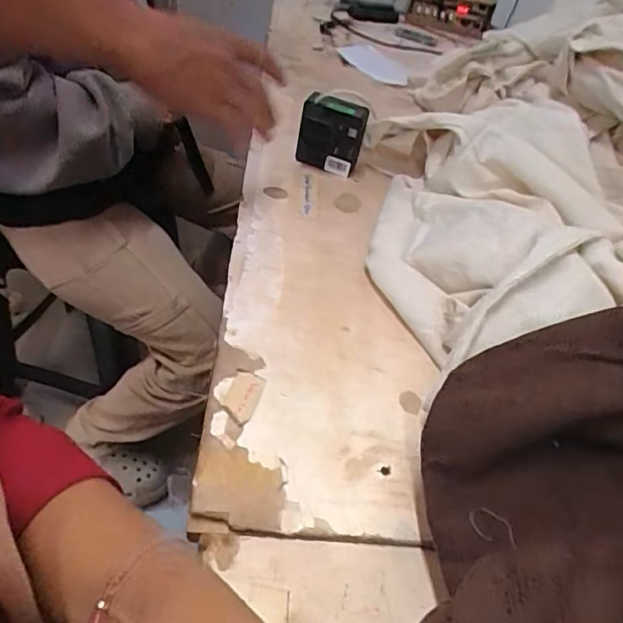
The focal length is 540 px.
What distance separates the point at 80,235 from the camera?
806 mm

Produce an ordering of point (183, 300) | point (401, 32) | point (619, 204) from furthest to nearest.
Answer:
point (401, 32) → point (183, 300) → point (619, 204)

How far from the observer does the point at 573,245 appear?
1.383ft

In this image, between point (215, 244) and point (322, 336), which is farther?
point (215, 244)

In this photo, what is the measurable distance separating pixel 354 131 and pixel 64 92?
378 millimetres

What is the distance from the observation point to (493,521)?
0.311 meters

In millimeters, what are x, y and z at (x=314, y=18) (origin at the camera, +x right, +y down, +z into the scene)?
(6, -576, 1056)

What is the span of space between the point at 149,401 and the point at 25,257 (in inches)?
11.79

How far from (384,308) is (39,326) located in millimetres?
1163

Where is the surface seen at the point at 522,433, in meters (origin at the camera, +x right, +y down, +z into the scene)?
(0.126, 0.072, 0.320)

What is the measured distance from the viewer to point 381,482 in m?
0.362

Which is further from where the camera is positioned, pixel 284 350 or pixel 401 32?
pixel 401 32

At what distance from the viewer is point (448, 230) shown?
52.4 cm

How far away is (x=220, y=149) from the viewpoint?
1077 mm

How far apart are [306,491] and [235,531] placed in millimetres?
51

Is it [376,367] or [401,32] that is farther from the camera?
[401,32]

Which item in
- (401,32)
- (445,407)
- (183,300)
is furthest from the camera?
(401,32)

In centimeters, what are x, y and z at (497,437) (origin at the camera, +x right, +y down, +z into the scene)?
(11.1, 7.5, 32.0)

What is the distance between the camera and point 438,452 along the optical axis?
32.0 cm

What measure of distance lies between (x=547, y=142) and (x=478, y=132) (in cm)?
8.8

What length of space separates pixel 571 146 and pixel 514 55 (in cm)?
31.5

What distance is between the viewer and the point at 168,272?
844mm

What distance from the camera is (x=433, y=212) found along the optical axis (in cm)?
55.1
